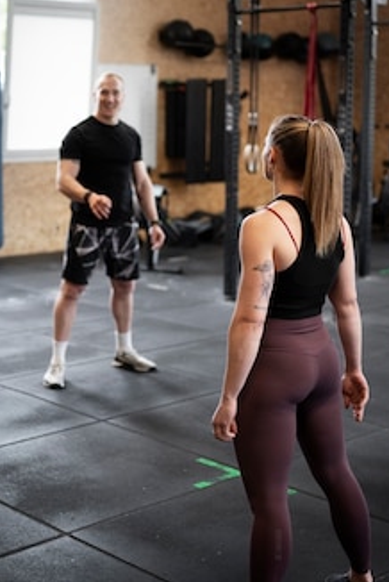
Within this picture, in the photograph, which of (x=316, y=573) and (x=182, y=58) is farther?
(x=182, y=58)

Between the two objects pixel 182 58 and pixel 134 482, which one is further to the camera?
pixel 182 58

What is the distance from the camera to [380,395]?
5150mm

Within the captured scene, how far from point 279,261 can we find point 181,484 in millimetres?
1632

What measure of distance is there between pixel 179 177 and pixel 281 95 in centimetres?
175

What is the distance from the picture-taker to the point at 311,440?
269cm

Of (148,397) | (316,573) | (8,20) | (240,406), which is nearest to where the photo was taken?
(240,406)

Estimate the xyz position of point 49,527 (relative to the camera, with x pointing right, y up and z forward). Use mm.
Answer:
(-482, -778, 3545)

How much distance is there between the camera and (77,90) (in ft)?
32.5

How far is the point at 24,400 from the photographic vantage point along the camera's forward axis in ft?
16.3

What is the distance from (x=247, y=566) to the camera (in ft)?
10.7

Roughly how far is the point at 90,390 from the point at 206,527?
171cm

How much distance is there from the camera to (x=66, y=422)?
4.64m

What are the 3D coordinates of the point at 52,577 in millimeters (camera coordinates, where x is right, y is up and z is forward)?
(-422, -846, 3194)

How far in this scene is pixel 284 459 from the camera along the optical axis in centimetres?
257

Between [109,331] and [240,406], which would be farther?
[109,331]

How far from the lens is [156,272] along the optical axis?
877cm

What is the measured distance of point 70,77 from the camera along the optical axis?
9.83 m

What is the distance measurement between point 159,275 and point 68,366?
307 cm

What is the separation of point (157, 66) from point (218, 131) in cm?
92

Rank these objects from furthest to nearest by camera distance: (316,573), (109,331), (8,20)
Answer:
(8,20)
(109,331)
(316,573)

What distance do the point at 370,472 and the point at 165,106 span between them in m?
7.13

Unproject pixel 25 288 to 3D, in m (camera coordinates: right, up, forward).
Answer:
(-1.30, 0.02, 8.08)
